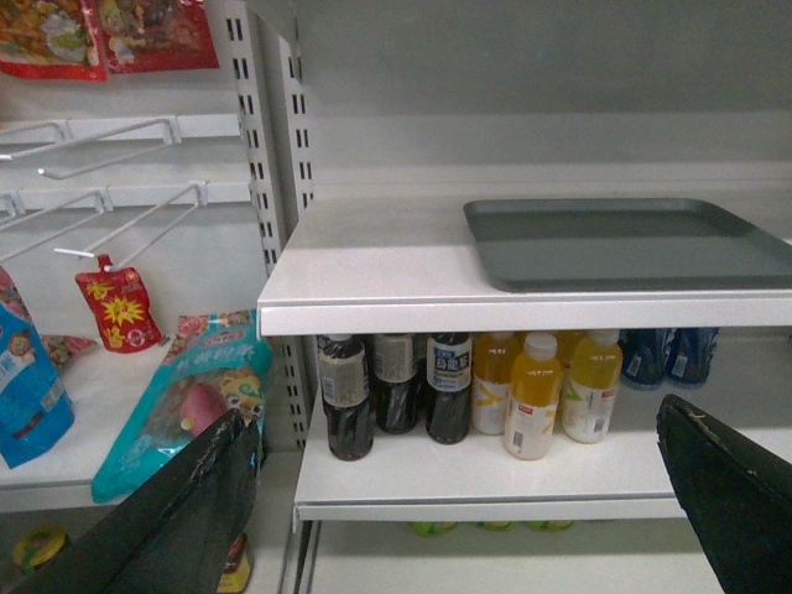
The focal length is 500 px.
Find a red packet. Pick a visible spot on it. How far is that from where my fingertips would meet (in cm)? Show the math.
Where the fingertips would meet: pixel (446, 418), depth: about 10.0 cm
Red packet: pixel (118, 311), depth: about 82.1 cm
Forward = object depth - fingertip depth = 82.1 - 10.0 = 72.1 cm
Right of the fingertips: about -47.8 cm
Down from the fingertips: about -1.3 cm
Total distance = sqrt(forward^2 + right^2 + down^2) = sqrt(72.1^2 + (-47.8)^2 + (-1.3)^2) = 86.5 cm
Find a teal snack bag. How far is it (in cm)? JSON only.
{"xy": [187, 396], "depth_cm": 67.9}
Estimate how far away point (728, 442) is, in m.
0.082
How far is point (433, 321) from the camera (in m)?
0.491
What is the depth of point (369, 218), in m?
0.705
